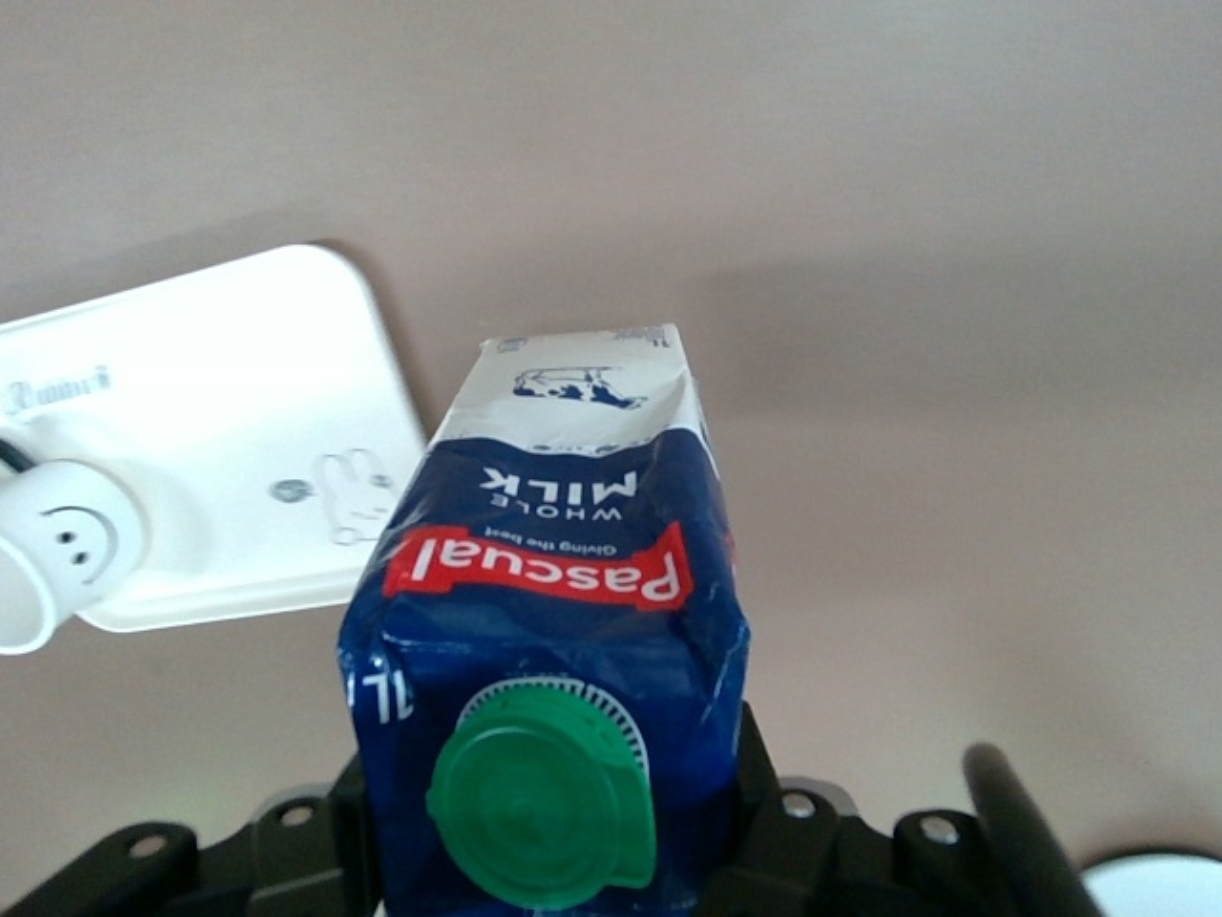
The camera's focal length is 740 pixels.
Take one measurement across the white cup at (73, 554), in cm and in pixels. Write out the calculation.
True span ≈ 9.7 cm
Endpoints: (73, 461), (73, 614)
Span in the image = 614 - 461 = 153 px
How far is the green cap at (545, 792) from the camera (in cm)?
11.2
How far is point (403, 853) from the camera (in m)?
0.12
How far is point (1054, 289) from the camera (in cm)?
35.4
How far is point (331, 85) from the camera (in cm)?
36.2
